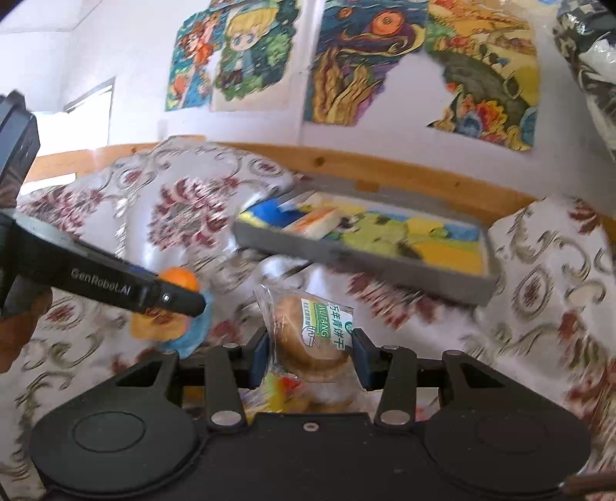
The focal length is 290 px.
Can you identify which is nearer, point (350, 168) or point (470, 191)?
point (470, 191)

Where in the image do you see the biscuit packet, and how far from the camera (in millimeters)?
(314, 336), 134 millimeters

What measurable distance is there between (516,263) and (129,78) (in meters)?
1.432

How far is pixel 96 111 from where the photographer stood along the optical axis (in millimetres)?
1017

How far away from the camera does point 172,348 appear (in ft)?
0.864

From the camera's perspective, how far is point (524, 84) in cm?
39.1

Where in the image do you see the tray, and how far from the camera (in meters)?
(362, 256), 0.323 meters

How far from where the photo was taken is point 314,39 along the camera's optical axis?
1.799 feet

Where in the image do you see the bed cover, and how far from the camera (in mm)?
(546, 278), 235 mm

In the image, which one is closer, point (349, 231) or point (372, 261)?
point (372, 261)

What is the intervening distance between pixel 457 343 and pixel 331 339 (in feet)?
0.508

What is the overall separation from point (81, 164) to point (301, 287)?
0.602m

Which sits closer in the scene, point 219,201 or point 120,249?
point 120,249

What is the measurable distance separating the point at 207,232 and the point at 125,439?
42.0 centimetres

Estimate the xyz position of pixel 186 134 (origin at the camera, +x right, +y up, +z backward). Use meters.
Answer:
(-0.407, 0.420, -0.796)

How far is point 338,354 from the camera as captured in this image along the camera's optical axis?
13.0 cm

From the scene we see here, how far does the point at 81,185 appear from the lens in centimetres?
40.1

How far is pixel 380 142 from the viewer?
1.910 ft

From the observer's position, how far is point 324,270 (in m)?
0.328

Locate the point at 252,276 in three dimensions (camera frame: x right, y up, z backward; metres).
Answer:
(-0.062, -0.012, -0.296)
